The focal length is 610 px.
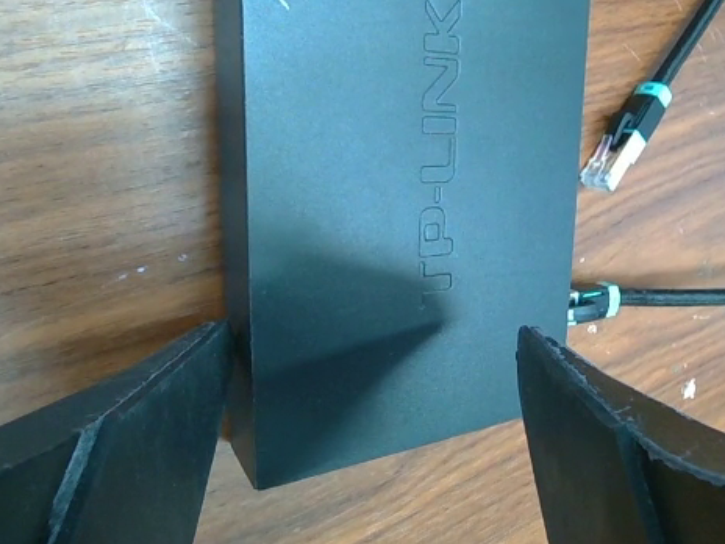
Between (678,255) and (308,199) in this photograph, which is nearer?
(308,199)

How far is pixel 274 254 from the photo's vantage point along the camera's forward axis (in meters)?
0.14

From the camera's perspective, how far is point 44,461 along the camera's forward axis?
0.07m

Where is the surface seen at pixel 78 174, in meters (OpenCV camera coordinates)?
(-0.064, -0.022, 0.141)

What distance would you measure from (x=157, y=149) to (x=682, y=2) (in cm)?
19.3

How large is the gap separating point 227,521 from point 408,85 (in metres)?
0.13

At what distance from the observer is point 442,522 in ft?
0.71

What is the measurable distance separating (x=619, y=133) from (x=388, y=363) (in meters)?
0.12

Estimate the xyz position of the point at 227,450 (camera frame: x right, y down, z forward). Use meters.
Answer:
(-0.037, 0.049, 0.173)

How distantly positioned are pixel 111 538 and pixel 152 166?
86 mm

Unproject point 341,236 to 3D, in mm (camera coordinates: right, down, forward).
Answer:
(-5, -8, 145)

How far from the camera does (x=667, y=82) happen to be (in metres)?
0.21

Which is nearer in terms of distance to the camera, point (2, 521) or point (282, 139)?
point (2, 521)

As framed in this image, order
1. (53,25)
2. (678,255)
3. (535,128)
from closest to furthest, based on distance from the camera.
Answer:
1. (53,25)
2. (535,128)
3. (678,255)

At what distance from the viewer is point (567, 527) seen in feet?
0.35

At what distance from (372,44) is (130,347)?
0.308 feet

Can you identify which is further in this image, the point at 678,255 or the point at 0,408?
the point at 678,255

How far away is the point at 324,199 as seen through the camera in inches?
5.55

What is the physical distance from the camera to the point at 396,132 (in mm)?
145

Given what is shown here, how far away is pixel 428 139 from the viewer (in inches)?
5.87

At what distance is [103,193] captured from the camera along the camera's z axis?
0.14 metres

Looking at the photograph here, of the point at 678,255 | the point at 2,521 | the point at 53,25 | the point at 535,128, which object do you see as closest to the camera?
the point at 2,521

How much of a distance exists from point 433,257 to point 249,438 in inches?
2.50
